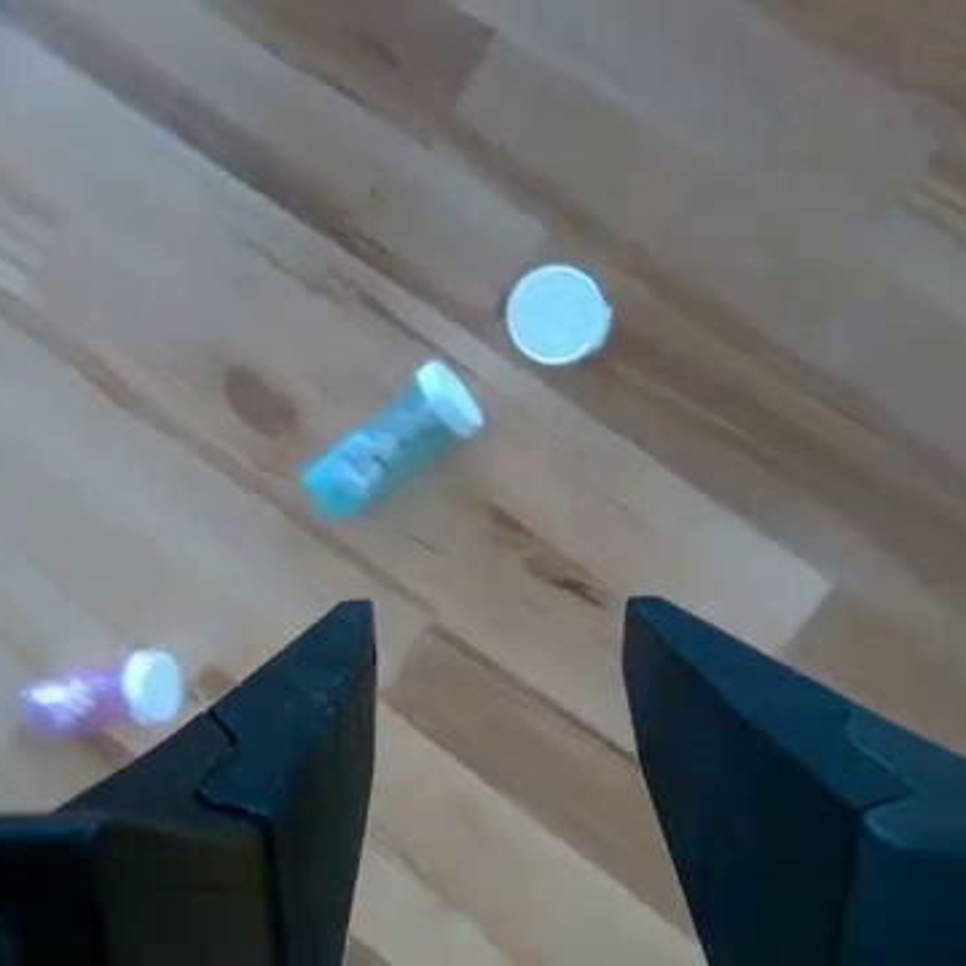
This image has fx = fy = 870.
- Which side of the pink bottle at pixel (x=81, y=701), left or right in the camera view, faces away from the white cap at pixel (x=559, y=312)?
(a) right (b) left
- (b)
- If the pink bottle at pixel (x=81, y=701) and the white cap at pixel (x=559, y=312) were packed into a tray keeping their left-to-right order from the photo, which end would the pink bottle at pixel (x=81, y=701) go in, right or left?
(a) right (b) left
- (b)
